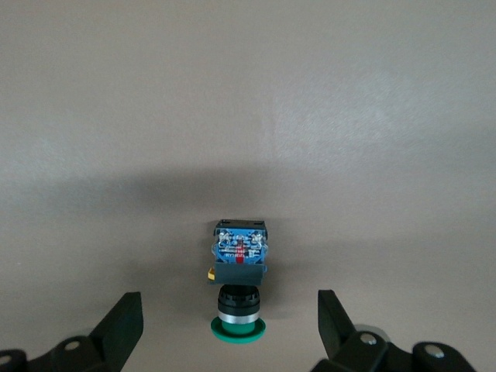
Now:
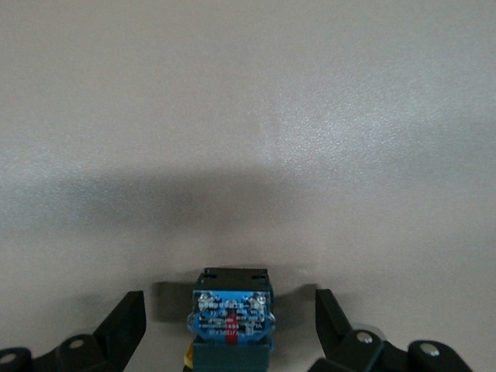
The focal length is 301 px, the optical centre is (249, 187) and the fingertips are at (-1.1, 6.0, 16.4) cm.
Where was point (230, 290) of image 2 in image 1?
[239, 228]
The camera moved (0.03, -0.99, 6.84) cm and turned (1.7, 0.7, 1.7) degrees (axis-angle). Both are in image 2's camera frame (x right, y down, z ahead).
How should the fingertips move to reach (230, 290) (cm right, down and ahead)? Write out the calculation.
Match in image 1: (239, 228)
Lens distortion: small
Corrected for the turn = (239, 228) rotated by (-1.7, -0.7, -1.7) degrees = (237, 237)
Shift in y = 237 − 290 = -53 px
Pixels from centre = 237 − 187 = 50 px
Depth = (focal length × move down − pixels from centre × move ahead) / shift = (301 × (-0.99) − 50 × 6.84) / (-53) = (-297.99 − 342) / (-53) = -639.99 / (-53) = 12.1 cm
Right of the camera = (x − centre x) × depth / focal length = (230 − 249) × 12.1 / 301 = -0.8 cm
Down from the camera = (y − centre y) × depth / focal length = (290 − 187) × 12.1 / 301 = 4.1 cm
Offset = (right, down, depth) − fingertips = (-0.8, 4.1, 12.1) − (-1.1, 6.0, 16.4) = (0.3, -1.9, -4.3) cm
Between the fingers? no
